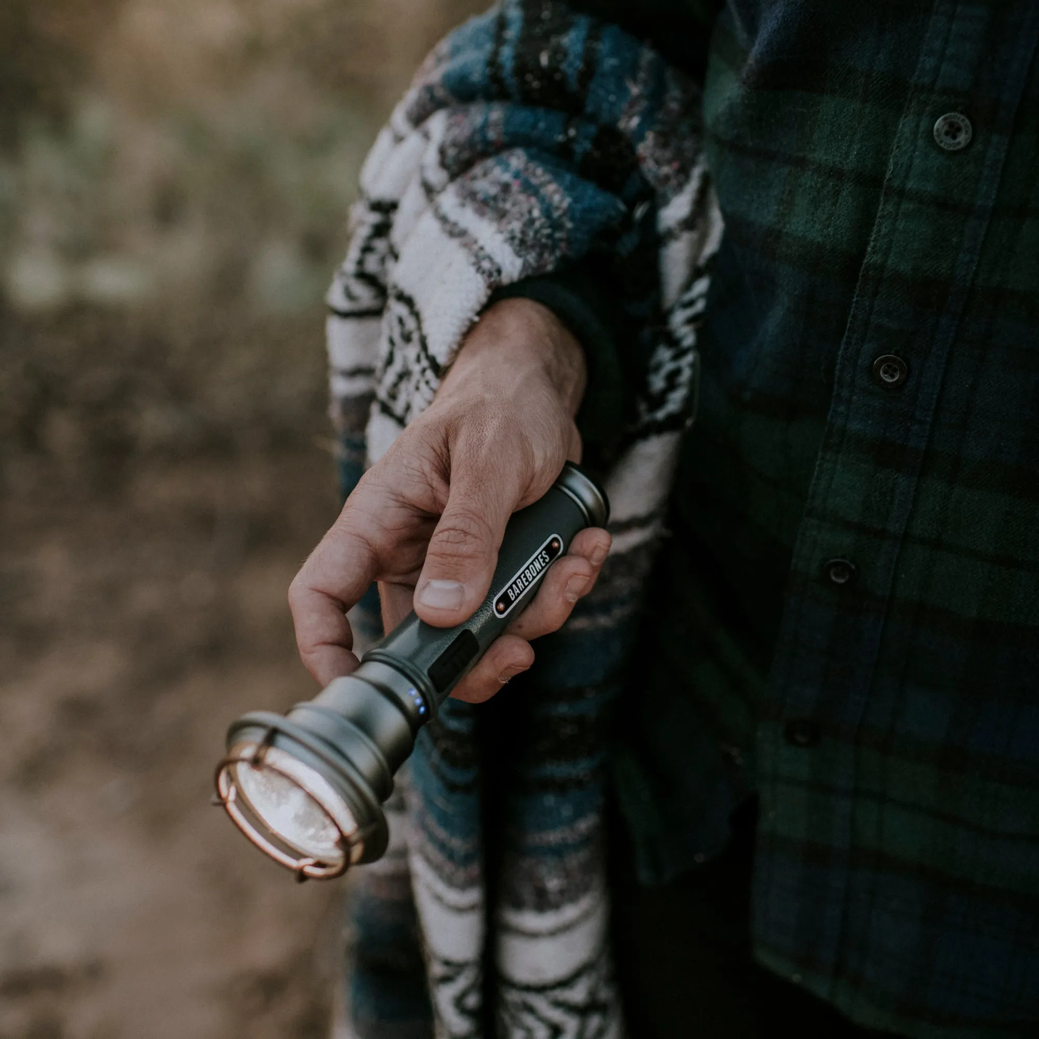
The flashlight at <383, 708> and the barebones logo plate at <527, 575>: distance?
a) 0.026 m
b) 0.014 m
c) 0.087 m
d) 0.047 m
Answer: c
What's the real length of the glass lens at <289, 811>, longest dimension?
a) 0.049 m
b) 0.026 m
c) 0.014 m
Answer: a
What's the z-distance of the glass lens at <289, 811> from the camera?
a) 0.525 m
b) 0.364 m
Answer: a
